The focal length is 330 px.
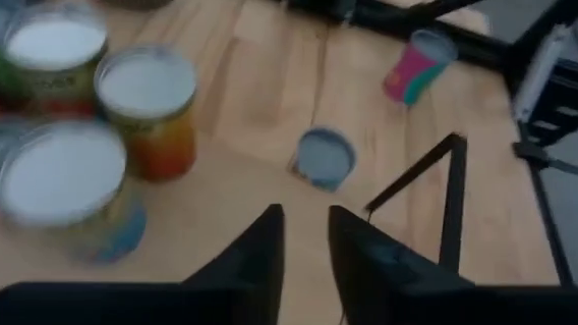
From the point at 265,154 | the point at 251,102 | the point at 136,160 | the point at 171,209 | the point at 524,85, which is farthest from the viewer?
the point at 524,85

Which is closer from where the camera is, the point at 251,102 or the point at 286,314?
the point at 286,314

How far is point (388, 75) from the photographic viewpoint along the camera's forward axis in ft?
1.66

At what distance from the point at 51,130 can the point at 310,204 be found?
0.22 m

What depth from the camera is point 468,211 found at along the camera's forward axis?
426 mm

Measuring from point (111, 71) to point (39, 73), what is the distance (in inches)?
1.84

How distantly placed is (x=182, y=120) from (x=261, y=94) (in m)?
0.21

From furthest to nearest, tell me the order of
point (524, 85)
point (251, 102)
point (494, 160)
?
point (524, 85)
point (494, 160)
point (251, 102)

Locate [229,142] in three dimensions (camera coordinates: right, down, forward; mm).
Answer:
(-70, -24, 386)

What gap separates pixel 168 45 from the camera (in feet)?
1.45

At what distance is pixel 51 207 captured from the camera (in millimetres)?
171

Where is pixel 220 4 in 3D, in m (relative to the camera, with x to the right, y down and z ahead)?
(-0.108, -0.247, 0.514)

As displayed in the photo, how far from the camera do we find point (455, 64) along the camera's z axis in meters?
0.59

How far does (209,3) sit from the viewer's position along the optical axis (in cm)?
50.8

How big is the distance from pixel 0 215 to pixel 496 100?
2.192 ft

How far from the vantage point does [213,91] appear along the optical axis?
41.9cm

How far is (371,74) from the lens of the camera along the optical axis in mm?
518

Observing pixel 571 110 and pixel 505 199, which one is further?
pixel 571 110

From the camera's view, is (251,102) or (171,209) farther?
(251,102)

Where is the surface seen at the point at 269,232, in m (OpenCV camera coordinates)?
(-0.005, 0.018, 0.082)

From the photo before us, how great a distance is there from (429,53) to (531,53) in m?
0.26

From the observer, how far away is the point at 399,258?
0.07 meters

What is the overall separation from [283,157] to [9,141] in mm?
254
